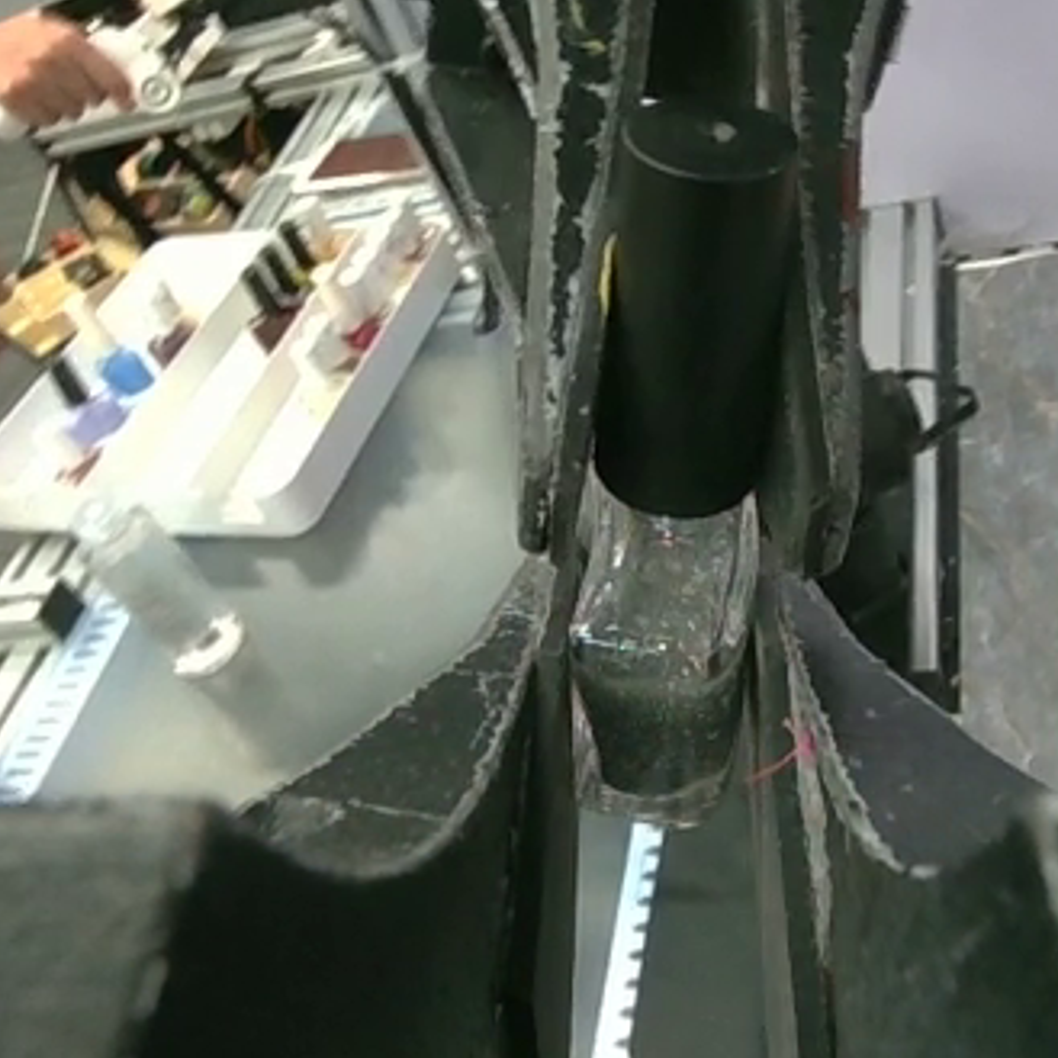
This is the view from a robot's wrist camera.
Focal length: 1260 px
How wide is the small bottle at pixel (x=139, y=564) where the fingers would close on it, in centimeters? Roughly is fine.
~4 centimeters
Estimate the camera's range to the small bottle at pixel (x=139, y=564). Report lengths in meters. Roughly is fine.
~0.63 meters
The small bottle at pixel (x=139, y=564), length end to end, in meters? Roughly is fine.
~0.11 meters
